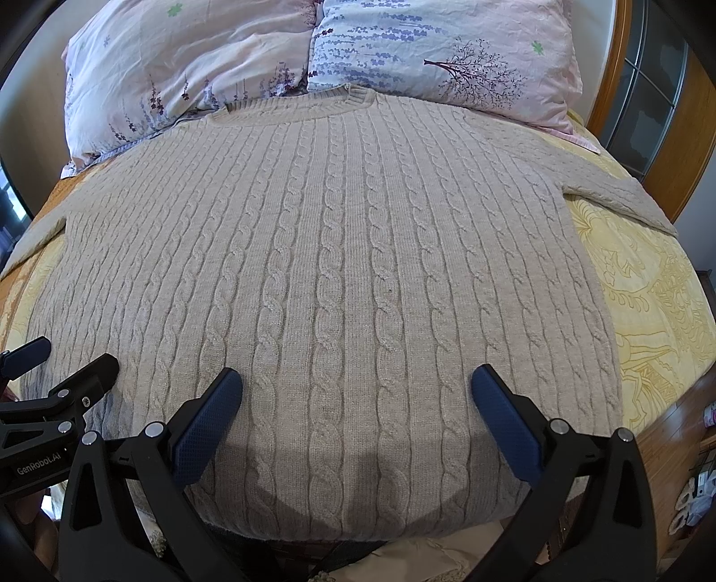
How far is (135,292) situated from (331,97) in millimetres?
321

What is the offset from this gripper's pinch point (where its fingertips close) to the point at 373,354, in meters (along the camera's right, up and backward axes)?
(0.006, 0.009, 0.013)

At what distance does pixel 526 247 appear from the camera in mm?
153

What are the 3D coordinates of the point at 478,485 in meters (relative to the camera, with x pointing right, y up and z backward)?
(0.049, -0.079, -0.084)

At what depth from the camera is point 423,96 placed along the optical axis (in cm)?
29.5

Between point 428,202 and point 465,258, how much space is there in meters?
0.052

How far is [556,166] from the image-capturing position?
221 mm

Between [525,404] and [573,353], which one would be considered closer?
[525,404]

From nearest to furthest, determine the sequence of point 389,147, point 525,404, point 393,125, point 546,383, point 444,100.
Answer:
point 525,404
point 546,383
point 389,147
point 393,125
point 444,100

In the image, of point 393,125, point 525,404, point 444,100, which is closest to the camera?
point 525,404

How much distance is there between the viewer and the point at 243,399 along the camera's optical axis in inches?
4.10

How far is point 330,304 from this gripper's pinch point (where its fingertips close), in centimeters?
3.3

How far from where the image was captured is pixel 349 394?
0.107 meters

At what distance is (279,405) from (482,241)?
0.468 ft

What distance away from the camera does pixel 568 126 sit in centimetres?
29.5

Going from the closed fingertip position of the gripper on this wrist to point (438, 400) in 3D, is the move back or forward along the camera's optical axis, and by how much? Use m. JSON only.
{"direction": "back", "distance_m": 0.024}

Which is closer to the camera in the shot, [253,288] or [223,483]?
[223,483]

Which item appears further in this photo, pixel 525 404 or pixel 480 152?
pixel 480 152

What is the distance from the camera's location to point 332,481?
0.287ft

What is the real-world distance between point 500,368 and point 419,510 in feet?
0.237

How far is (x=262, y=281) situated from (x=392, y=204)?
95 millimetres

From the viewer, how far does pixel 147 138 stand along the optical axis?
1.018 ft

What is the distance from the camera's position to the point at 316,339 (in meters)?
0.119

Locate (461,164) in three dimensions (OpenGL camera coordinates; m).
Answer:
(0.088, 0.108, -0.206)

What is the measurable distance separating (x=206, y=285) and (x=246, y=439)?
0.084 metres

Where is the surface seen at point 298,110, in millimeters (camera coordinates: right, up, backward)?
(-74, 225, -287)

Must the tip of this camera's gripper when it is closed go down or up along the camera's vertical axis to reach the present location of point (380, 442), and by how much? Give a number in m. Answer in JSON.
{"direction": "down", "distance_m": 0.023}
